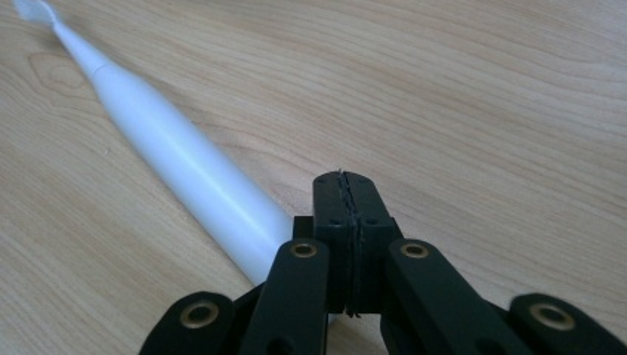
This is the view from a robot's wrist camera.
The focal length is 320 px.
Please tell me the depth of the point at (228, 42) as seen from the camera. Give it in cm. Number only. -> 17.6
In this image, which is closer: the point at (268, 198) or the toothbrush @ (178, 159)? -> point at (268, 198)
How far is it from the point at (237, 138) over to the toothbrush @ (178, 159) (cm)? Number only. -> 2.9
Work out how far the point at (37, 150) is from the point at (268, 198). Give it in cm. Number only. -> 12.6
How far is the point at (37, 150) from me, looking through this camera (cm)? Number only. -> 15.3
